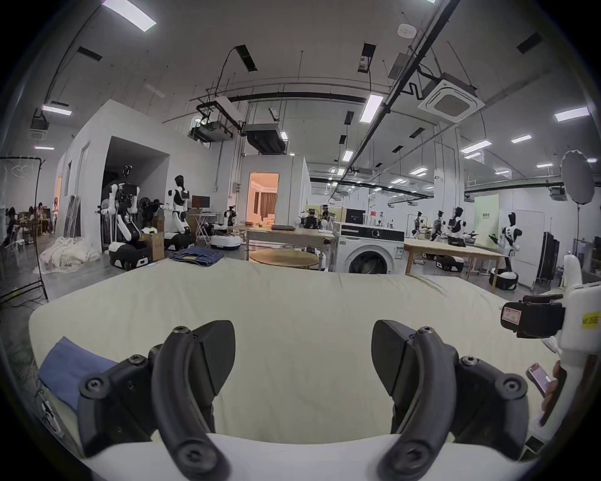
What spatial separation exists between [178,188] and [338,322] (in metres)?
3.807

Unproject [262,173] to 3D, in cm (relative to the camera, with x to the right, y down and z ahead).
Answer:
(-142.5, -250.2, 625.5)

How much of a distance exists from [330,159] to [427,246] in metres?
7.957

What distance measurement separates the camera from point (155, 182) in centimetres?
364.3

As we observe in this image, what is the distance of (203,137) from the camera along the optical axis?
4.701 m

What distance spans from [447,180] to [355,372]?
7426 millimetres

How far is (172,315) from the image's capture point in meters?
0.389

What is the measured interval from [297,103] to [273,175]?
299.0 cm

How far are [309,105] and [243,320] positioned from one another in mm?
7323

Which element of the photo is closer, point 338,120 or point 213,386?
point 213,386

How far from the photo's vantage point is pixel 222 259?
1.016 m

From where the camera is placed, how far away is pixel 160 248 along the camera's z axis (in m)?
2.390

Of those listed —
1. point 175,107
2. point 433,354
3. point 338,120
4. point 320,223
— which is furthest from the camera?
point 338,120

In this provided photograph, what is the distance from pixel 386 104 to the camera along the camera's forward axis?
116.87 inches

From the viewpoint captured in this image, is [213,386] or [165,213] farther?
[165,213]

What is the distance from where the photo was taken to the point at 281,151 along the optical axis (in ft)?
19.388

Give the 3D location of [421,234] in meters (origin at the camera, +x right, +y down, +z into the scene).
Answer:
(4.485, -0.257, 5.668)

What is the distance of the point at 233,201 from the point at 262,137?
8.085ft

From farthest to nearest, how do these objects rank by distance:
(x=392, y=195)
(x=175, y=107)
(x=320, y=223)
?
(x=392, y=195)
(x=175, y=107)
(x=320, y=223)

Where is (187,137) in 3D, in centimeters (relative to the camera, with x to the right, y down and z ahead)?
(-337.8, -308.4, 401.0)

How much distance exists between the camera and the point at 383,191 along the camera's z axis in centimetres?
753.8

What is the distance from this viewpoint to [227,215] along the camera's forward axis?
11.567 ft

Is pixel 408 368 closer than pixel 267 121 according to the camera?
Yes
